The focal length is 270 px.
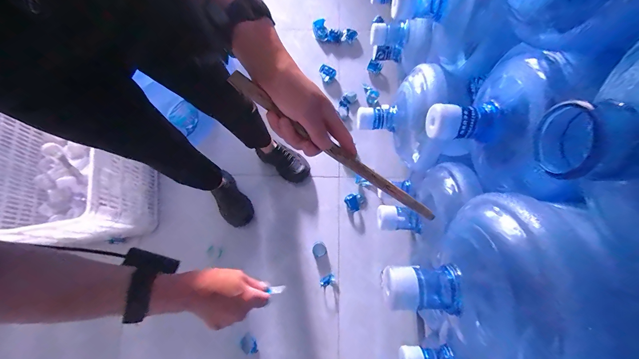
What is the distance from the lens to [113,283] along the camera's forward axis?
1.119 feet

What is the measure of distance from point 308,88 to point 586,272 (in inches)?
21.20

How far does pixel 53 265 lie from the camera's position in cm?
31.7

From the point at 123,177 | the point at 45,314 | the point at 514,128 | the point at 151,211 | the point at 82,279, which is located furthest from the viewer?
the point at 151,211

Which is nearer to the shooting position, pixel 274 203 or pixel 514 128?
pixel 514 128

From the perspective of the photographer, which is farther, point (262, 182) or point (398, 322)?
point (262, 182)

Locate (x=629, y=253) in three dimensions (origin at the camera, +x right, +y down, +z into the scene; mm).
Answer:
(453, 108, 395)

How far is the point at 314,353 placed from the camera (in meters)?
0.965

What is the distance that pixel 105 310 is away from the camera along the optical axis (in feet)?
1.053

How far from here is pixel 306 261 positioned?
104.9 cm

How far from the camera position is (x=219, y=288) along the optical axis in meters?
0.374

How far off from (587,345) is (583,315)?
0.151 feet

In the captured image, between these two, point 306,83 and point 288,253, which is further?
point 288,253

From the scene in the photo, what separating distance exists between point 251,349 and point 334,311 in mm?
322

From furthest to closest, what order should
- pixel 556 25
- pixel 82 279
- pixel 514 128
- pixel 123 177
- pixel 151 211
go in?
pixel 151 211
pixel 123 177
pixel 514 128
pixel 556 25
pixel 82 279

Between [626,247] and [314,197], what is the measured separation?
862mm

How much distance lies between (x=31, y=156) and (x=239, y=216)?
2.503 ft

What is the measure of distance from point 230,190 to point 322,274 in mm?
500

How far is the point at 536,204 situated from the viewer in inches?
18.97

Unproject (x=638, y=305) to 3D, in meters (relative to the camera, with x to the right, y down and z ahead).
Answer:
(0.473, 0.186, 0.400)

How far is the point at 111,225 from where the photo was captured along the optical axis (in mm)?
857

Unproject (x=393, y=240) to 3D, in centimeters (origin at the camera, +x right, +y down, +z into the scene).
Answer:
(28.4, 23.5, 104.3)

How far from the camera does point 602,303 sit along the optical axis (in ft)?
1.440
